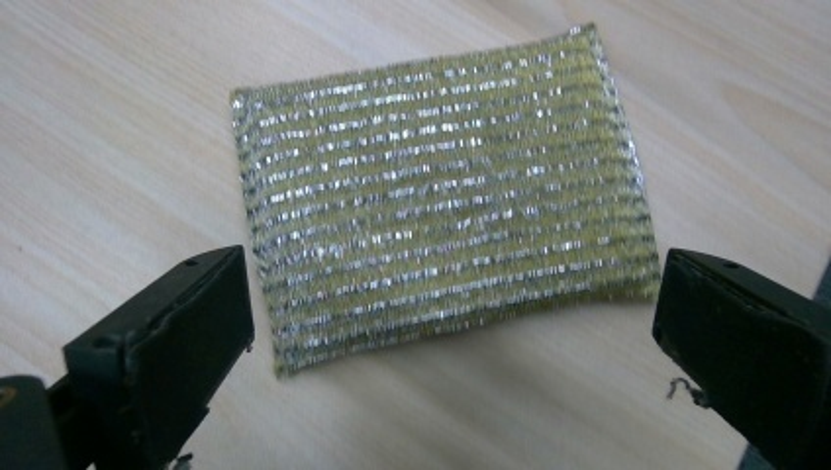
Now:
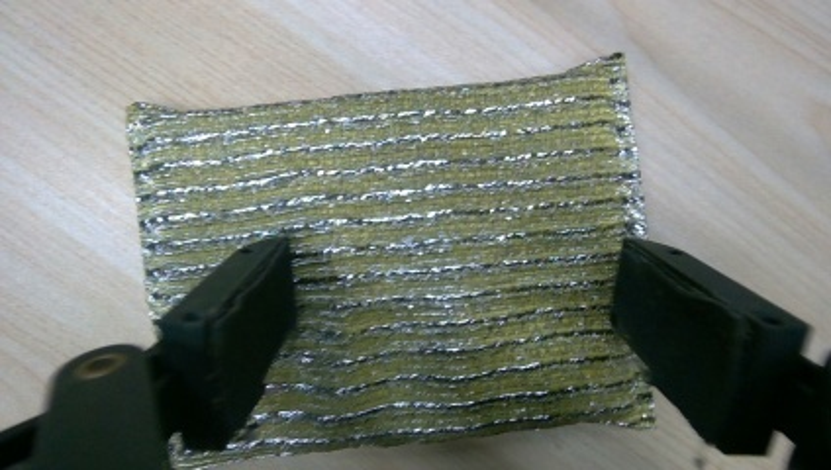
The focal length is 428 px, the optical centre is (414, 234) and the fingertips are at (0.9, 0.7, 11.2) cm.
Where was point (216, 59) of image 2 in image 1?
[265, 60]
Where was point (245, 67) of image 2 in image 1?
[287, 65]
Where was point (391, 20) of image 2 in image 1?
[400, 30]
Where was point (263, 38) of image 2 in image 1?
[301, 43]
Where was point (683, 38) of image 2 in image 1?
[620, 39]
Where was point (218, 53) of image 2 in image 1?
[266, 56]
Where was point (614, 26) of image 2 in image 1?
[564, 24]
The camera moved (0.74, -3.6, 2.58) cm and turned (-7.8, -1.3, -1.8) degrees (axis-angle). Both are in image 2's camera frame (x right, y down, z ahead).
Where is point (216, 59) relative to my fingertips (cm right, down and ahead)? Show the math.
Match in image 1: (265, 60)
Lens distortion: small
Corrected for the turn = (265, 60) rotated by (7.8, 1.3, 1.8) degrees = (273, -16)
Disparity in y = -16 - 59 = -75 px
Pixels from centre = -16 - 234 = -250 px
Depth = (focal length × move down - pixels from centre × move ahead) / disparity = (428 × (-3.6) - (-250) × 2.58) / (-75) = (-1540.8 - (-645)) / (-75) = -895.8 / (-75) = 11.9 cm
Right of the camera = (x - centre x) × depth / focal length = (216 - 414) × 11.9 / 428 = -5.5 cm
Down from the camera = (y - centre y) × depth / focal length = (59 - 234) × 11.9 / 428 = -4.9 cm
From the fingertips = (right, down, depth) - fingertips = (-5.5, -4.9, 11.9) - (0.9, 0.7, 11.2) = (-6.4, -5.6, 0.7) cm
Between the fingers? no
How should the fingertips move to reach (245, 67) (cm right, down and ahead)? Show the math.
Match in image 1: (287, 65)
Lens distortion: small
Corrected for the turn = (287, 65) rotated by (7.8, 1.3, 1.8) degrees = (296, -9)
Disparity in y = -9 - 67 = -76 px
Pixels from centre = -9 - 234 = -243 px
Depth = (focal length × move down - pixels from centre × move ahead) / disparity = (428 × (-3.6) - (-243) × 2.58) / (-76) = (-1540.8 - (-626.94)) / (-76) = -913.86 / (-76) = 12.0 cm
Right of the camera = (x - centre x) × depth / focal length = (245 - 414) × 12.0 / 428 = -4.7 cm
Down from the camera = (y - centre y) × depth / focal length = (67 - 234) × 12.0 / 428 = -4.7 cm
From the fingertips = (right, down, depth) - fingertips = (-4.7, -4.7, 12.0) - (0.9, 0.7, 11.2) = (-5.6, -5.4, 0.8) cm
Between the fingers? no
